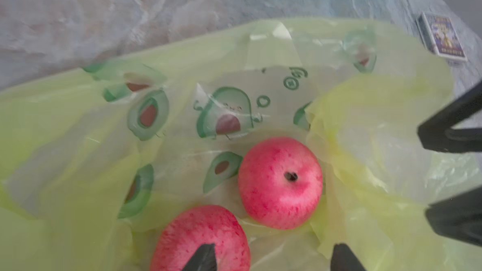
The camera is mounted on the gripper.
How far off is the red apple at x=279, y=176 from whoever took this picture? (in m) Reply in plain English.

In camera coordinates, the red apple at x=279, y=176 has a depth of 0.217 meters.

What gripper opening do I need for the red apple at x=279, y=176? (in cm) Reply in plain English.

Measured across, the red apple at x=279, y=176 comes to 7.0 centimeters.

